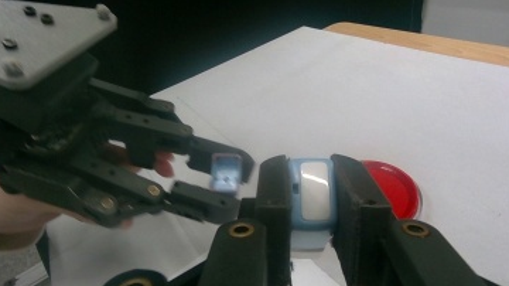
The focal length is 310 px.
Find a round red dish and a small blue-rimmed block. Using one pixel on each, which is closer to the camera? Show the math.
Round red dish: at (396, 183), depth ≈ 23.7 cm
Small blue-rimmed block: at (310, 170), depth ≈ 9.4 cm
Compare the depths: 9.4 < 23.7
Answer: small blue-rimmed block
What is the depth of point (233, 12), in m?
0.621
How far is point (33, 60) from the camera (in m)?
0.117
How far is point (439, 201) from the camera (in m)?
0.233
